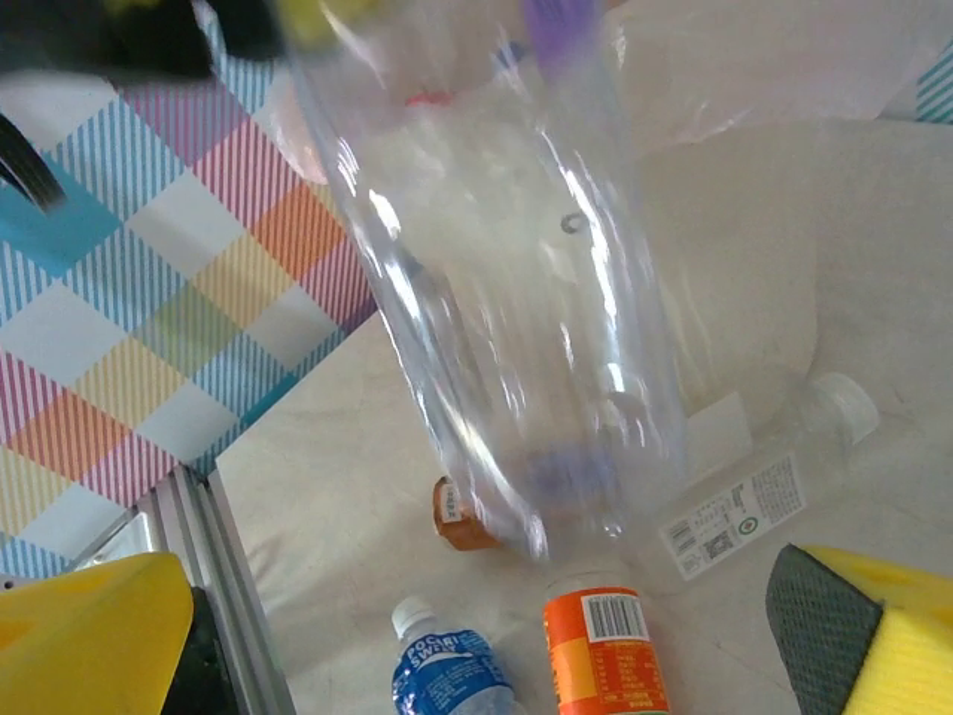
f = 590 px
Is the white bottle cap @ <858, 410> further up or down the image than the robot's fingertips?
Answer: Up.
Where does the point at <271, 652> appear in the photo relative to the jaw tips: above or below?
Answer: Below.
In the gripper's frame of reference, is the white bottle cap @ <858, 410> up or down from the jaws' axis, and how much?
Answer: Down by 3.7 in.
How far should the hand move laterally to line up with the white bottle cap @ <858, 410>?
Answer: Right by 8.4 in.
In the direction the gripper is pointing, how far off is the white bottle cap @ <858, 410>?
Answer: 8.2 in.
